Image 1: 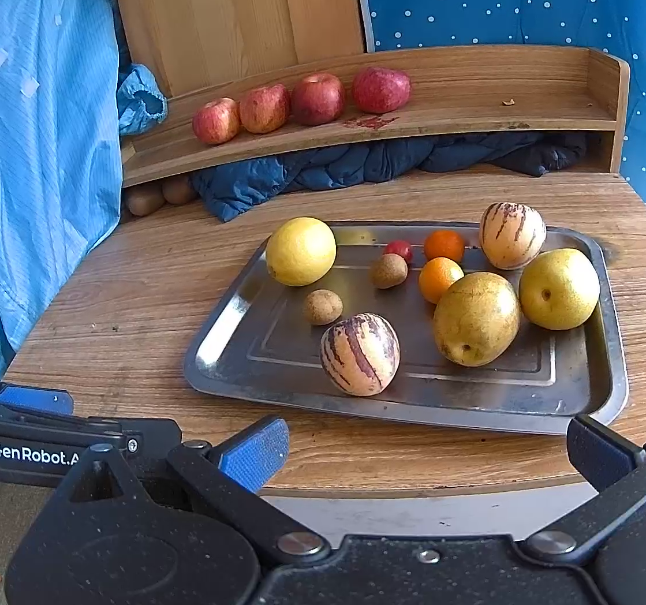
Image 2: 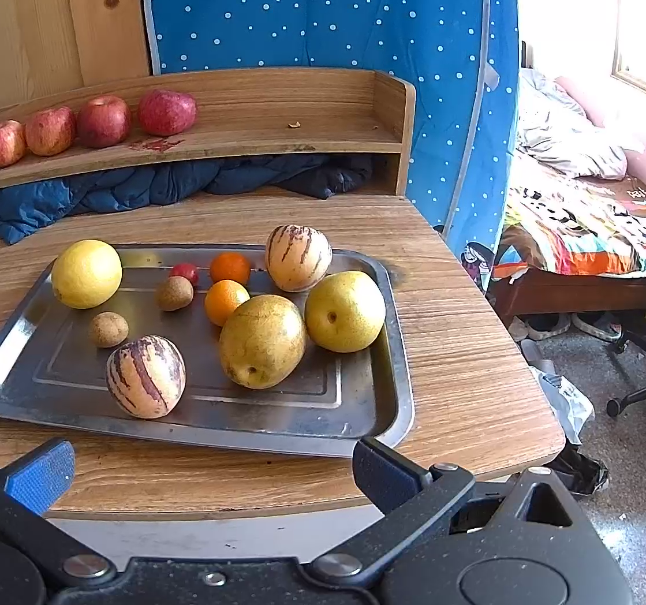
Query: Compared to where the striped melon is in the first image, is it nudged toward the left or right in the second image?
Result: left
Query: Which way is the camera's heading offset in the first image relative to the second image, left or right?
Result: left
